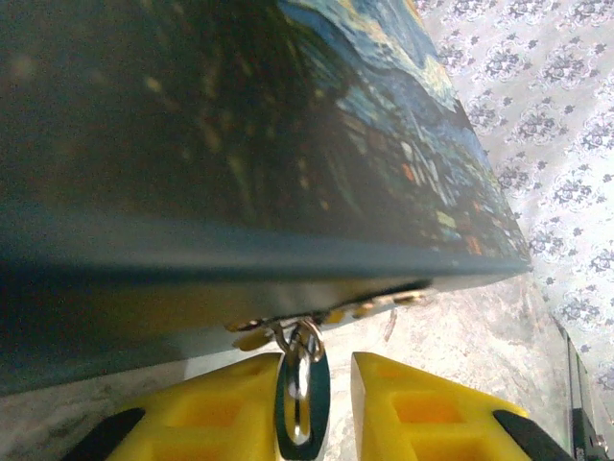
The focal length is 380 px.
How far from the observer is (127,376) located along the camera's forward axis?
0.278ft

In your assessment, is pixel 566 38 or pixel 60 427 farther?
pixel 566 38

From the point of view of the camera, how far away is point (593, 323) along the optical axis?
57.6cm

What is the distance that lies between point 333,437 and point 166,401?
78 mm

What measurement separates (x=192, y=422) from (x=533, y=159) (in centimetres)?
66.3

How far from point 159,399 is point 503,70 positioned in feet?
2.271

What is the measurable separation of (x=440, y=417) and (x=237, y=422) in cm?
3.5

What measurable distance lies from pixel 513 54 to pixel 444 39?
0.115 meters

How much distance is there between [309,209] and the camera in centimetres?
4.3

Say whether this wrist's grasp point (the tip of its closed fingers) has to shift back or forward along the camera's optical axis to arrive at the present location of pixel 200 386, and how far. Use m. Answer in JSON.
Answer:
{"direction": "back", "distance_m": 0.022}

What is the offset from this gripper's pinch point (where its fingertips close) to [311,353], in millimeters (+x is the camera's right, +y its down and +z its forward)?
(-1, -10, -16)

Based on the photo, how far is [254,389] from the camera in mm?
70

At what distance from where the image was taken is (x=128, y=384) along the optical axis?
0.277 ft

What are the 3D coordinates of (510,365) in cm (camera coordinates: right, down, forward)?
(16.3, 11.0, 30.4)

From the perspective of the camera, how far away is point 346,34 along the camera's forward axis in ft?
0.230

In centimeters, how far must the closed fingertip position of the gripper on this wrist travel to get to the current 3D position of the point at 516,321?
35.7

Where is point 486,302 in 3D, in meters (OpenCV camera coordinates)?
(0.152, 0.062, 0.325)

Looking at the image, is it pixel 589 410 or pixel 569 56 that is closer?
pixel 589 410

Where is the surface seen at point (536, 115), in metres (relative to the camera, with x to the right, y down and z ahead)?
(0.352, -0.180, 0.582)

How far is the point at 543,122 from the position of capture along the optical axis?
0.579 meters

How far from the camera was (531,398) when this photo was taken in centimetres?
31.3

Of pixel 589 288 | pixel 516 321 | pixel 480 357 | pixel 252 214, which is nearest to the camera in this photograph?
pixel 252 214

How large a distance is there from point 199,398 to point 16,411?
0.111 ft

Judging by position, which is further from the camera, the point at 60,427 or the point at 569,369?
the point at 569,369

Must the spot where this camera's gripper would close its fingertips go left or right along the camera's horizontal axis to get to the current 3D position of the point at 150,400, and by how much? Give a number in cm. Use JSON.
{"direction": "left", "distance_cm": 3.0}

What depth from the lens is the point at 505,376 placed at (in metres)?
0.284

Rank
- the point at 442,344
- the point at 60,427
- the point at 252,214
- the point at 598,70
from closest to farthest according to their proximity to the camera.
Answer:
the point at 252,214
the point at 60,427
the point at 442,344
the point at 598,70
